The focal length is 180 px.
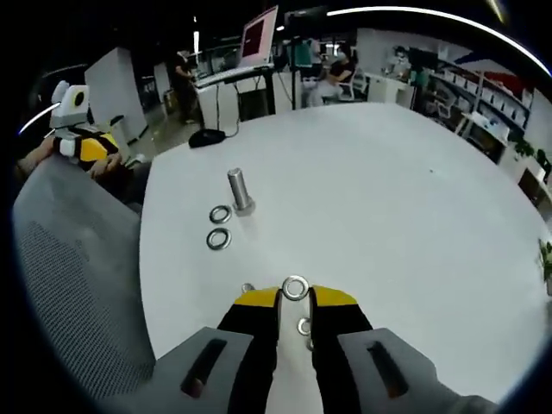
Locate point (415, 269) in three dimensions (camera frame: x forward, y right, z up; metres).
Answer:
(0.182, 0.162, -0.082)

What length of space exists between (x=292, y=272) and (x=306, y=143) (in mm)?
308

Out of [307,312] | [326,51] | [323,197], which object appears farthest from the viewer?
[326,51]

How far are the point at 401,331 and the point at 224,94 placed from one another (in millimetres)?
2116

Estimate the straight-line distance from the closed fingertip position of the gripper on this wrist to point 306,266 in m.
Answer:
0.076

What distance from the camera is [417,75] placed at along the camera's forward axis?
2.221 metres

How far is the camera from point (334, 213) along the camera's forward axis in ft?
0.841

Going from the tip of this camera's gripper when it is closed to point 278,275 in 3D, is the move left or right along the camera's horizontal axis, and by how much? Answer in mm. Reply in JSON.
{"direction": "left", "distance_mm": 23}

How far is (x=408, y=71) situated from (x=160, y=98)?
624.3cm

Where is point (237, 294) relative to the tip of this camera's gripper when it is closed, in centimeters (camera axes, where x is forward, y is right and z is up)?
(5.1, -6.7, -4.2)

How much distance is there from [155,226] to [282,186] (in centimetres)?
23.3

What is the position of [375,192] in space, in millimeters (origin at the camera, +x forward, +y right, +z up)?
(283, 147, 22)

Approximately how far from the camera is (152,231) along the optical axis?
0.796 feet

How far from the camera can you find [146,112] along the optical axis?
3.213 meters

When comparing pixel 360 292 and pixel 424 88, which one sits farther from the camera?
pixel 424 88

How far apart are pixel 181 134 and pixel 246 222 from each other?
312.7cm

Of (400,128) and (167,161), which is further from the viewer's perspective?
(400,128)

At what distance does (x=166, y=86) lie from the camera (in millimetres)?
3052

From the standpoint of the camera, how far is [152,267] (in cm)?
19.6

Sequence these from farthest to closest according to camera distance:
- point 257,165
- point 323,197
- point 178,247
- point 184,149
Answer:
point 184,149 → point 257,165 → point 323,197 → point 178,247

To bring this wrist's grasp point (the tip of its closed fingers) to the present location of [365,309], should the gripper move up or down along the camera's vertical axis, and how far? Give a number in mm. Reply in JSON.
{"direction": "down", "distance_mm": 55}

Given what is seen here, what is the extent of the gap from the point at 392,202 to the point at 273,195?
0.644ft

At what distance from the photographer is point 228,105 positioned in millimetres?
1691

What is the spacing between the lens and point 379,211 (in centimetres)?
25.3

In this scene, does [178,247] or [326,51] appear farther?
[326,51]

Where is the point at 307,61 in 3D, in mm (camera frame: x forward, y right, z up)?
(1429, 193, 1474)

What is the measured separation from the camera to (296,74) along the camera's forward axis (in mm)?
1747
